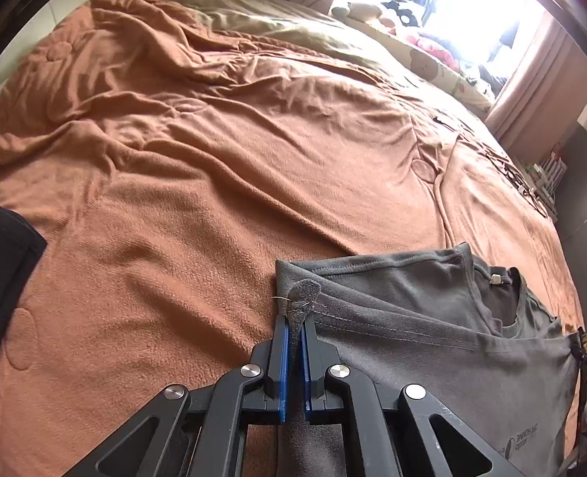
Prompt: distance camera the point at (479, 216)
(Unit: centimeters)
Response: 34.4 centimeters

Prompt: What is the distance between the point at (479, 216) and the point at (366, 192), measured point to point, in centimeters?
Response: 25.0 centimeters

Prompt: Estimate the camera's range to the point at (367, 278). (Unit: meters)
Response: 0.201 meters

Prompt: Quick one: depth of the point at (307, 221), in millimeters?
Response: 216 millimeters

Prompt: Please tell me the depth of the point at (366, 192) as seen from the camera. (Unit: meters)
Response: 0.285 meters

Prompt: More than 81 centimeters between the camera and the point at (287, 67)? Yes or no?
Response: no

